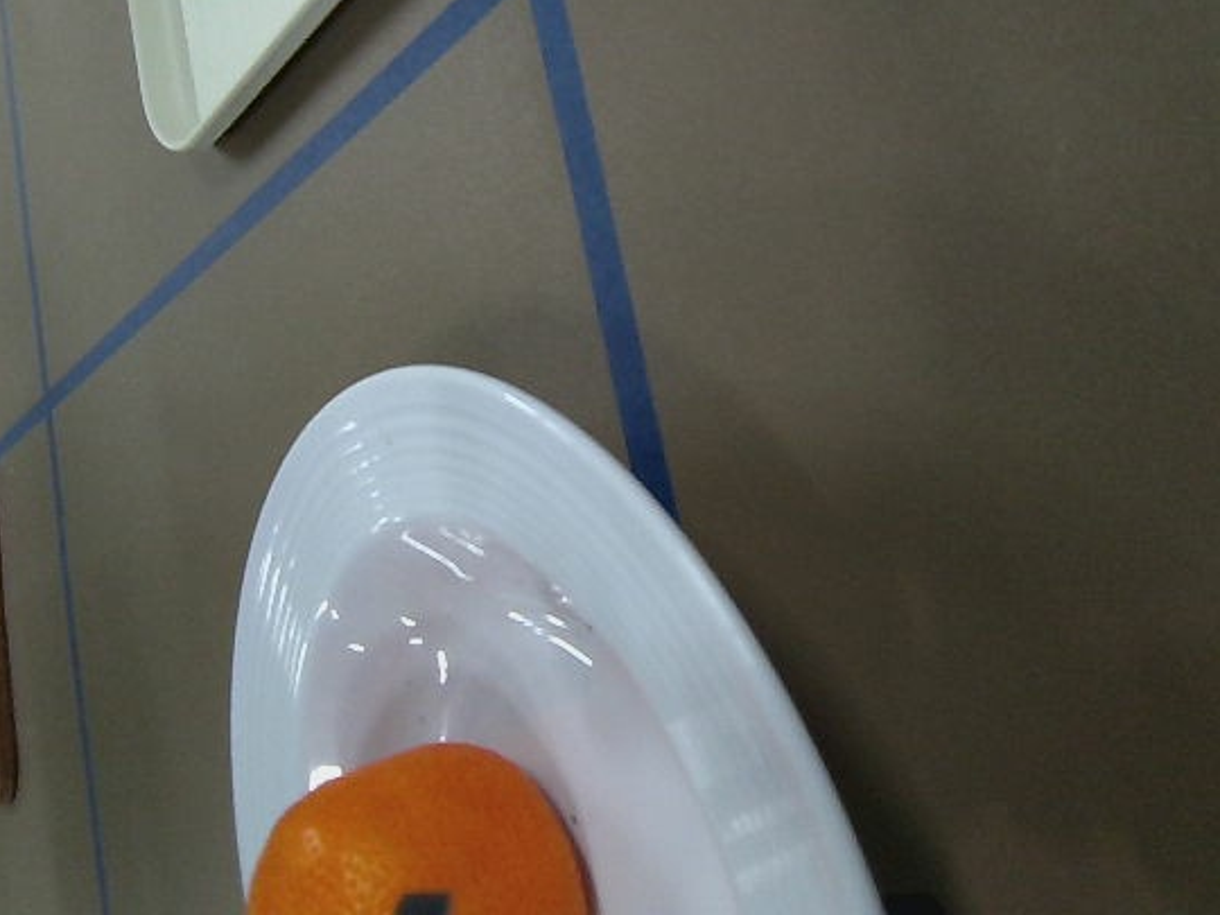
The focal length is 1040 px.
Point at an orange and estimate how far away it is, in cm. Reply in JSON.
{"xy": [446, 825], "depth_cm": 18.9}
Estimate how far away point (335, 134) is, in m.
0.297
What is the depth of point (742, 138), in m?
0.190
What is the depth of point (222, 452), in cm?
36.4
